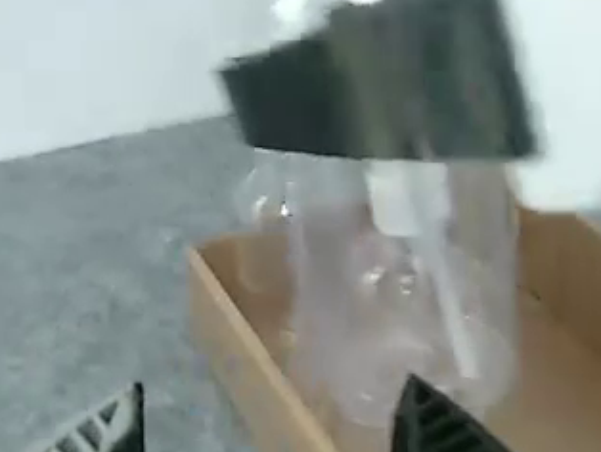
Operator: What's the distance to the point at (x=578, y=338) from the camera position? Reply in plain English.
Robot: Measured from the camera, the point at (x=578, y=338) is 34.8 cm away.
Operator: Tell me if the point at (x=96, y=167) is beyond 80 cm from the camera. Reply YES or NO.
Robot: NO
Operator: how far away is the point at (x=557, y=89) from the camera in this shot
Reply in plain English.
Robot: The point at (x=557, y=89) appears at a camera distance of 11.4 cm.
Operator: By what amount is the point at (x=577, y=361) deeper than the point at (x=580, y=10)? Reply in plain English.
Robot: Measured from the camera, the point at (x=577, y=361) sits behind the point at (x=580, y=10) by 23.1 cm.
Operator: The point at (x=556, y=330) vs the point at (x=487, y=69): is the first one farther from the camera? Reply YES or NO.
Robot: YES
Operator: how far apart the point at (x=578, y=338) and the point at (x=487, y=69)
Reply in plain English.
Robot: The vector from the point at (x=578, y=338) to the point at (x=487, y=69) has a length of 25.2 cm.
